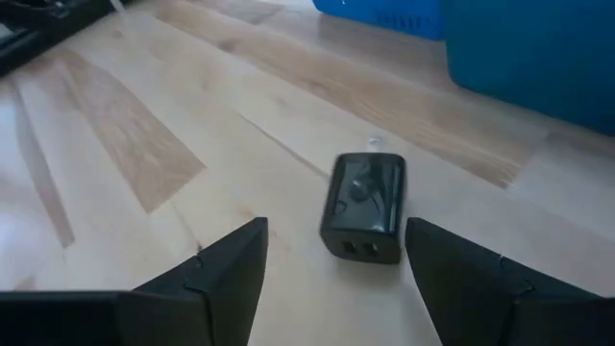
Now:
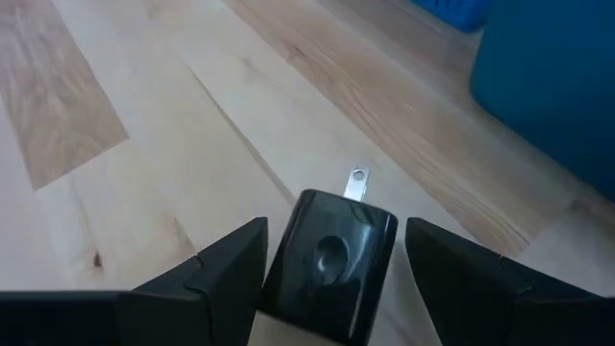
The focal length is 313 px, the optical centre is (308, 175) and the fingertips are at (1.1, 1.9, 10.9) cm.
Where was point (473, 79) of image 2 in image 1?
[450, 69]
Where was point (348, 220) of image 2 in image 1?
[371, 166]
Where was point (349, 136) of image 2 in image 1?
[365, 130]
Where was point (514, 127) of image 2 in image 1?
[490, 93]
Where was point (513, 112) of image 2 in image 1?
[485, 82]
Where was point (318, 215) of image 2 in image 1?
[351, 168]
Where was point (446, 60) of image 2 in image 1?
[427, 62]
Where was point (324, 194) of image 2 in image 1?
[352, 155]
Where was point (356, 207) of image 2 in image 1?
[374, 157]
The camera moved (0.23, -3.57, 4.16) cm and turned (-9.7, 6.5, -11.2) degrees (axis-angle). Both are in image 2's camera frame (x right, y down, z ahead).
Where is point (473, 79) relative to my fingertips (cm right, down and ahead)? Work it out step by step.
Match in image 1: (450, 69)
Lens distortion: small
Corrected for the turn = (450, 69) rotated by (9.7, -6.5, 11.2) degrees = (440, 41)
Disparity in y = 41 - 79 = -38 px
Pixels from centre = 41 - 175 = -134 px
Depth = (focal length * move down - pixels from centre * move ahead) / disparity = (313 * (-3.57) - (-134) * 4.16) / (-38) = (-1117.41 - (-557.44)) / (-38) = -559.97 / (-38) = 14.7 cm
Right of the camera = (x - centre x) * depth / focal length = (473 - 308) * 14.7 / 313 = 7.7 cm
Down from the camera = (y - centre y) * depth / focal length = (79 - 175) * 14.7 / 313 = -4.5 cm
Offset = (right, down, depth) - fingertips = (7.7, -4.5, 14.7) - (1.1, 1.9, 10.9) = (6.6, -6.4, 3.8) cm
If I closed now, would that point be between the fingertips? no
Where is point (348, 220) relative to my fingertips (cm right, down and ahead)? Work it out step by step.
Match in image 1: (371, 166)
Lens distortion: small
Corrected for the turn = (371, 166) rotated by (9.7, -6.5, 11.2) degrees = (341, 122)
Disparity in y = 122 - 220 = -98 px
Pixels from centre = 122 - 175 = -53 px
Depth = (focal length * move down - pixels from centre * move ahead) / disparity = (313 * (-3.57) - (-53) * 4.16) / (-98) = (-1117.41 - (-220.48)) / (-98) = -896.93 / (-98) = 9.2 cm
Right of the camera = (x - centre x) * depth / focal length = (348 - 308) * 9.2 / 313 = 1.2 cm
Down from the camera = (y - centre y) * depth / focal length = (220 - 175) * 9.2 / 313 = 1.3 cm
Offset = (right, down, depth) - fingertips = (1.2, 1.3, 9.2) - (1.1, 1.9, 10.9) = (0.1, -0.6, -1.7) cm
If I closed now, would that point be between the fingertips? maybe
